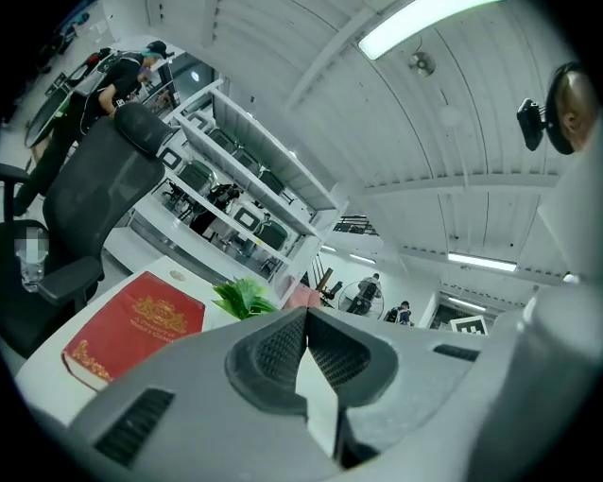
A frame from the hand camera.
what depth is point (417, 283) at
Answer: 339.5cm
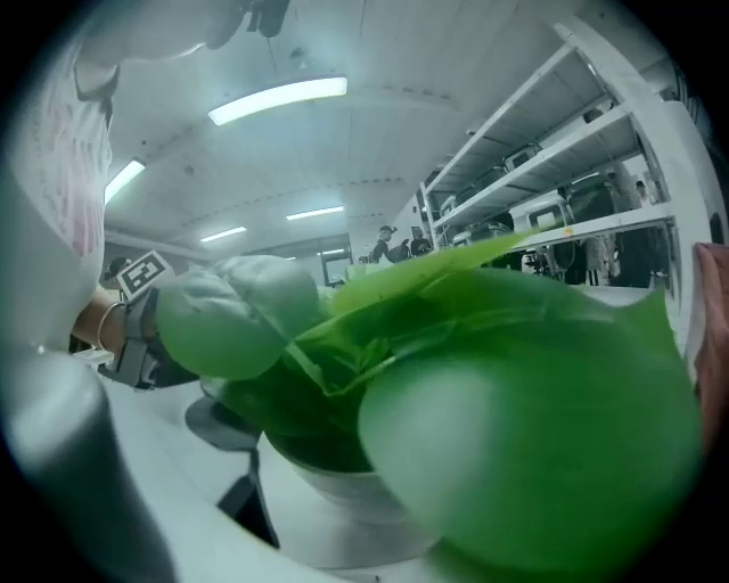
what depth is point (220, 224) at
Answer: 310.9cm
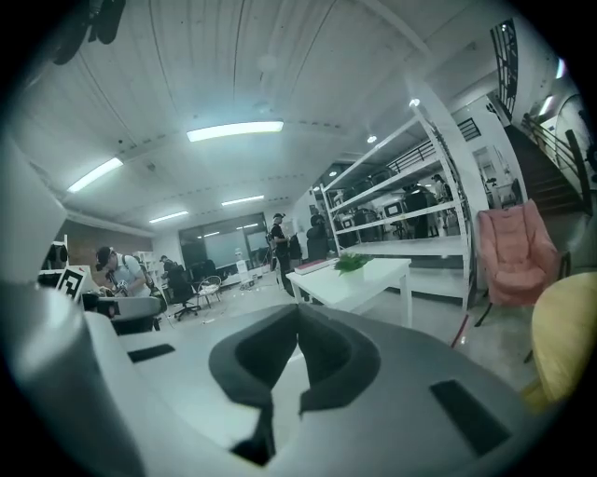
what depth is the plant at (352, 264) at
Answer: 56.3cm
